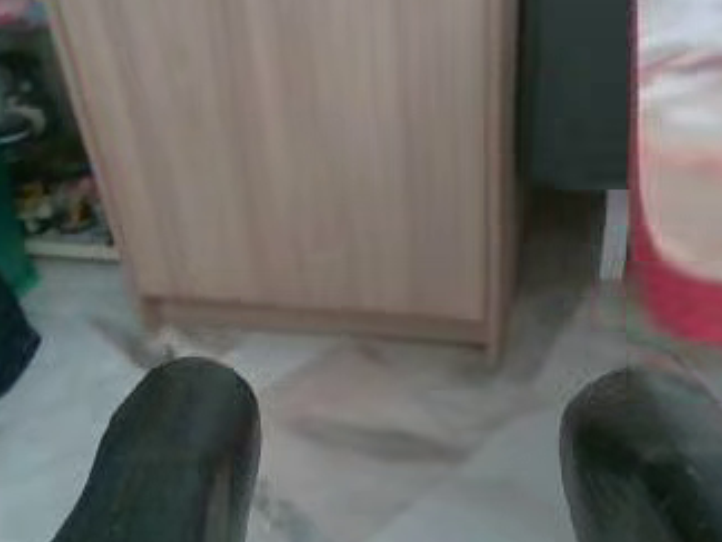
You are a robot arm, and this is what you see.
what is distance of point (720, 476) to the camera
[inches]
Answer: about 3.0 in
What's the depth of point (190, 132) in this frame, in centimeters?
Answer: about 123.3 cm
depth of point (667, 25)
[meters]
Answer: about 0.369 m
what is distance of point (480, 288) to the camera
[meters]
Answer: about 1.276 m
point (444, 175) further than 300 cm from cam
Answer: no
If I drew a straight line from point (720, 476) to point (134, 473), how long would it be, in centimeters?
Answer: about 5.0 cm
